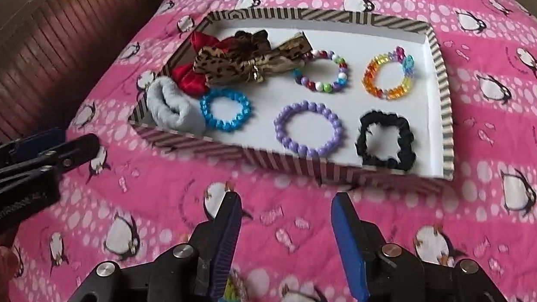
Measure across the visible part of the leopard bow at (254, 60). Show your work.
Actual size ≈ 13.1 cm
Edges: (193, 70), (306, 53)
Size in pixels = √((306 − 193)² + (70 − 53)²) = 114 px
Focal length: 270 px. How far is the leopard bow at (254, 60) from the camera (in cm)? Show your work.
Depth = focal length × actual size ÷ size in pixels = 270 × 13.1 ÷ 114 = 31.0 cm
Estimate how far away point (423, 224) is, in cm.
19.2
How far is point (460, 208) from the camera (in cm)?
19.1
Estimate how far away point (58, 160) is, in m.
0.12
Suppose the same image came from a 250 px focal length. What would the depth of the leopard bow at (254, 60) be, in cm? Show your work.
Depth = focal length × actual size ÷ size in pixels = 250 × 13.1 ÷ 114 = 28.7 cm
